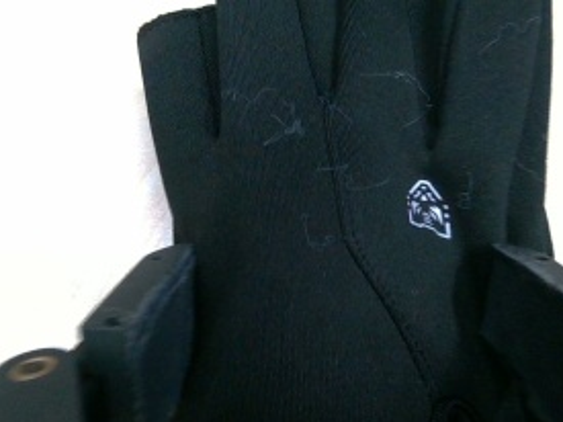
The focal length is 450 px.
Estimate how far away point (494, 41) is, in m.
0.097
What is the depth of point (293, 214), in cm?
9.0
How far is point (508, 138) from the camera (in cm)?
9.7
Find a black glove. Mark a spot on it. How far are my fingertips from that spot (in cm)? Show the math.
Where the fingertips would meet: at (341, 275), depth ≈ 11.4 cm
Black glove: at (349, 113), depth ≈ 9.3 cm
Forward = object depth − fingertip depth = 9.3 − 11.4 = -2.1 cm
Right of the fingertips ≈ 0.0 cm
Down from the fingertips ≈ -3.5 cm
Total distance = √(forward² + right² + down²) = √((-2.1)² + 0.0² + (-3.5)²) = 4.1 cm
